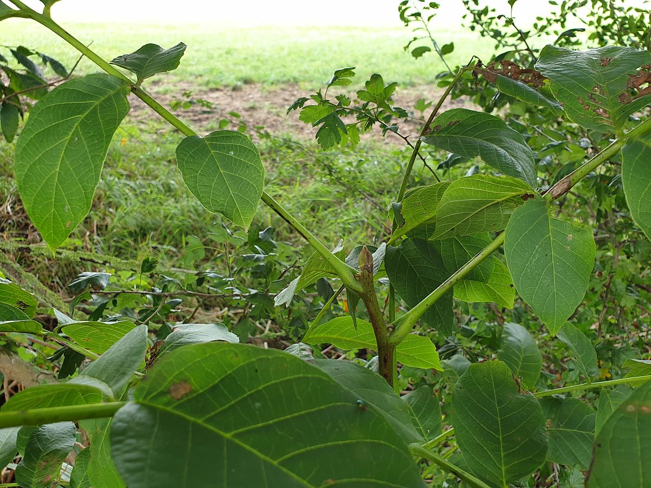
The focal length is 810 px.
I want to know how far the green stem at (189,133) is from the camera. In mm, please. Digits only.
Answer:
490
